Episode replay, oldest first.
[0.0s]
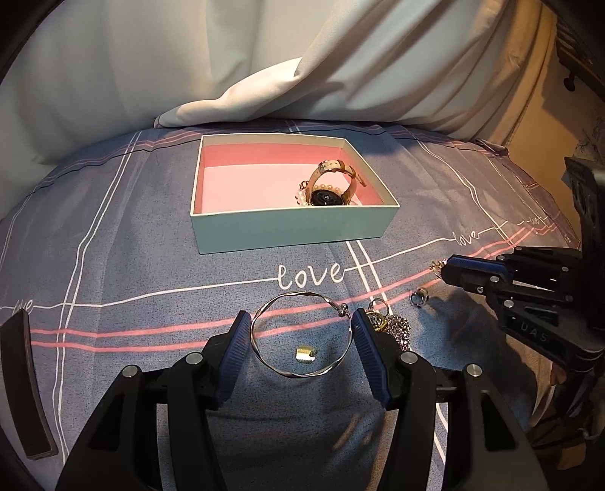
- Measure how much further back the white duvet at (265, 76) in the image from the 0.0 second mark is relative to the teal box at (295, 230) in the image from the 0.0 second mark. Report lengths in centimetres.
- approx. 5 centimetres
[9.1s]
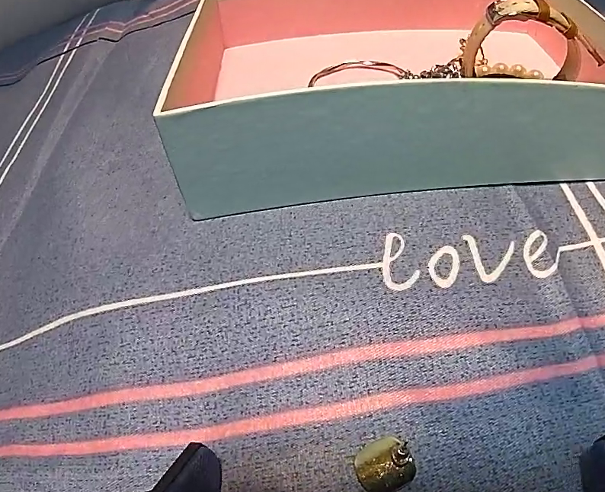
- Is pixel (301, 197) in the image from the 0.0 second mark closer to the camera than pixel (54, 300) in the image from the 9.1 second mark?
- no
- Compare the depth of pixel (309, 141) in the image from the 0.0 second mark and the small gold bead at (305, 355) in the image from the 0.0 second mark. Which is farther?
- pixel (309, 141) in the image from the 0.0 second mark
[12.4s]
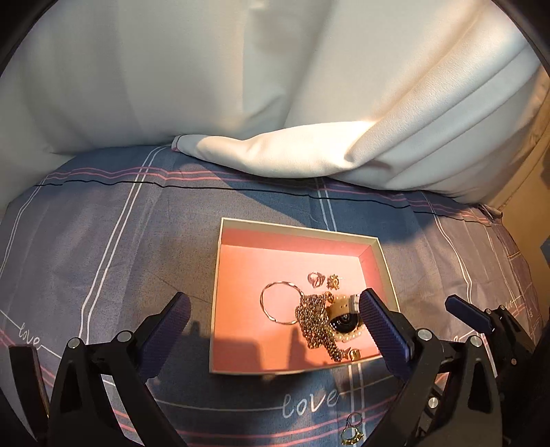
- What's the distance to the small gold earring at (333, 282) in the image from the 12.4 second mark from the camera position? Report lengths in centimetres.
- approx. 25 centimetres
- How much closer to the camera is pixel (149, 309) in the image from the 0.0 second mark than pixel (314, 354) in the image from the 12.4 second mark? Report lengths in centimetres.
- 4 centimetres
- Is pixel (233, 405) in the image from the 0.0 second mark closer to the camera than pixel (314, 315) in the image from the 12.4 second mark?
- yes
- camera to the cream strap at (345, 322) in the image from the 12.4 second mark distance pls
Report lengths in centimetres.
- approx. 22 centimetres
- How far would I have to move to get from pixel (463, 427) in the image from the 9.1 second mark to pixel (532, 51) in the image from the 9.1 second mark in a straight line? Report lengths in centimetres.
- approx. 24 centimetres
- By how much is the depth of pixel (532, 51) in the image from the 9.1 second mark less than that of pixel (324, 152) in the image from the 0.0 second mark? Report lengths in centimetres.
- 7 centimetres
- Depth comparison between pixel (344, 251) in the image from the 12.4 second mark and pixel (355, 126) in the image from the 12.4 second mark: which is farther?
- pixel (344, 251) in the image from the 12.4 second mark
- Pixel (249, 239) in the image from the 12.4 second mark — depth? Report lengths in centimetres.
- approx. 24 centimetres
